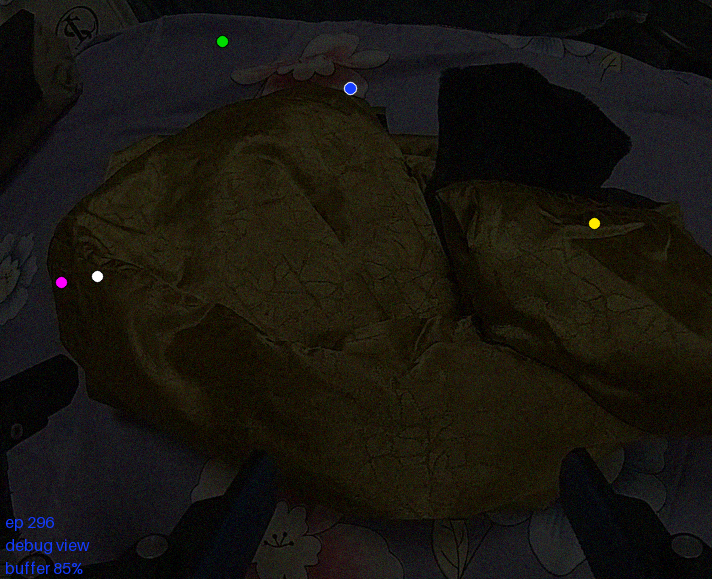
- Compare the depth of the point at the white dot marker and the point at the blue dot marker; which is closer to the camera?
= point at the white dot marker
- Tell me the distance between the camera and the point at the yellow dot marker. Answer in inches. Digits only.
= 7.4
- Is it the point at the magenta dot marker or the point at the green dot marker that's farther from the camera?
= point at the green dot marker
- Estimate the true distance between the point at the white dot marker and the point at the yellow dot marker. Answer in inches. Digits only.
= 10.3
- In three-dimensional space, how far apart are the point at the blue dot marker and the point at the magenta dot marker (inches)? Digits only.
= 12.5
